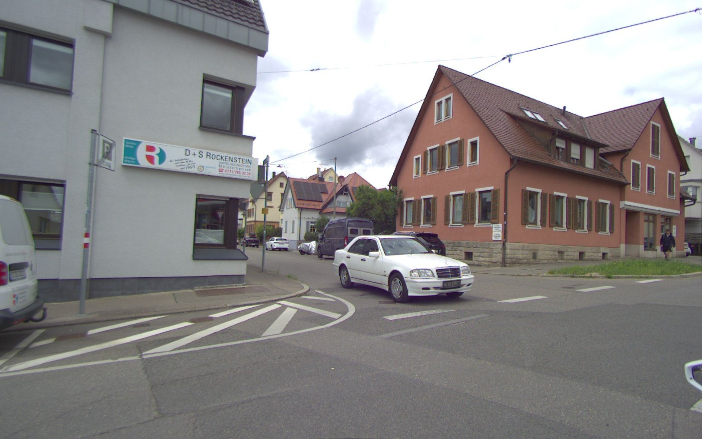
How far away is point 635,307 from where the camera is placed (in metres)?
6.86

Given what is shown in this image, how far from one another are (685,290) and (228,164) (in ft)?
38.4

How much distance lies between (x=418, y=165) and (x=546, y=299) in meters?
14.9

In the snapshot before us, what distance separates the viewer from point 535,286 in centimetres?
932

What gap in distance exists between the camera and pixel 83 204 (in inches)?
311

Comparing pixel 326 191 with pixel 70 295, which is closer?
pixel 70 295

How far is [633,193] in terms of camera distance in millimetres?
21387

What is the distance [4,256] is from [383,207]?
23.6 m

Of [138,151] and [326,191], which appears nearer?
[138,151]

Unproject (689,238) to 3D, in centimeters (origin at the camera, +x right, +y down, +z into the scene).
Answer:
(2736, 130, 2935)

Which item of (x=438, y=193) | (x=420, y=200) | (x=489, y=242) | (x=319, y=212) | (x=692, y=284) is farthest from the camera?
(x=319, y=212)

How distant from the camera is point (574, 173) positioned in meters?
18.7

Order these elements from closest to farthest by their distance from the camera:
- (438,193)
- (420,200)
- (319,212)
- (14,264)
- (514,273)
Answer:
(14,264)
(514,273)
(438,193)
(420,200)
(319,212)

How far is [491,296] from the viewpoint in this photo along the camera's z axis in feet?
26.8

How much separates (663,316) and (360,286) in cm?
640

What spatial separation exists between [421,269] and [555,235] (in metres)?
13.2

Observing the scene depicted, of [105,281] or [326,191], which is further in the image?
[326,191]

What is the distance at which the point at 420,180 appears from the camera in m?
21.4

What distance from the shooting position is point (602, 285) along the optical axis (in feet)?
31.0

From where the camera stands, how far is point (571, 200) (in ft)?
60.4

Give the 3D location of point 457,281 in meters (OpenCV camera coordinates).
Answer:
(2.20, 1.20, 7.60)

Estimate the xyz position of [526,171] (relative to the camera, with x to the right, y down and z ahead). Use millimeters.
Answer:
(7959, -2255, 16602)

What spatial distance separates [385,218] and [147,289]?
18.4 m
